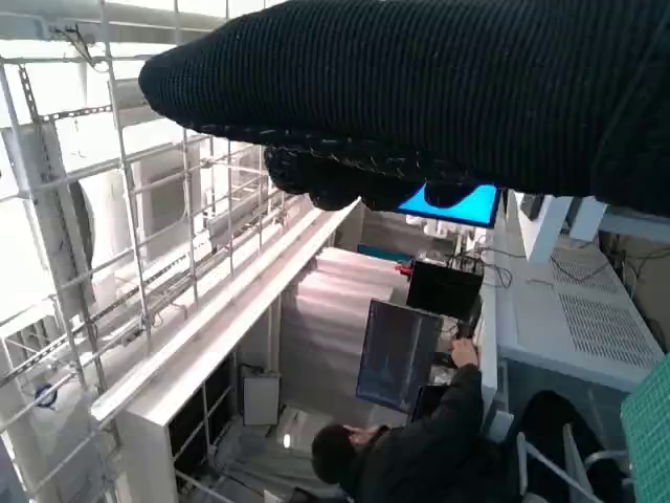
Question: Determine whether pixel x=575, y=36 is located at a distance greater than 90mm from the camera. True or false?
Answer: False

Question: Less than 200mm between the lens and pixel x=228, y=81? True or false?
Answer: True

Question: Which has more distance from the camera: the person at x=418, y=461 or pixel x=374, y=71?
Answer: The person at x=418, y=461

